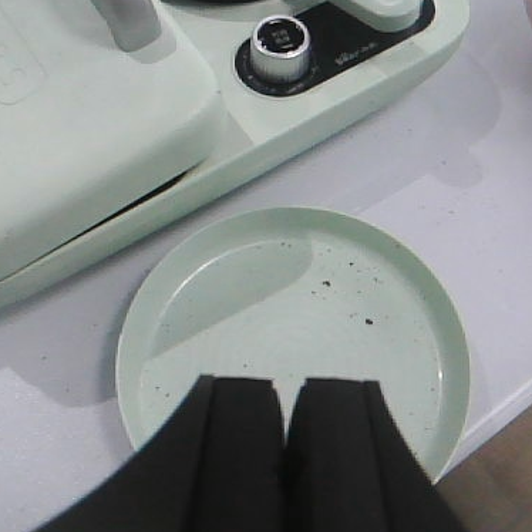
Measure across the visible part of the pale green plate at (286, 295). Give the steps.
Physical span ≈ 18.3 cm
Edge pixels: (127, 318), (466, 352)
Apparent span = √((466 - 127)² + (352 - 318)²) = 341 px
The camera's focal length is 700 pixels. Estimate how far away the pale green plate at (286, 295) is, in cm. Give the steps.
Depth = focal length · physical span / apparent span = 700 · 18.3 / 341 = 37.6 cm
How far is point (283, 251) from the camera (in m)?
0.41
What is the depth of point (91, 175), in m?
0.32
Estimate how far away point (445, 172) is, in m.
0.45
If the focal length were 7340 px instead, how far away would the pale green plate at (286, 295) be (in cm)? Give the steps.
Depth = focal length · physical span / apparent span = 7340 · 18.3 / 341 = 393.9 cm
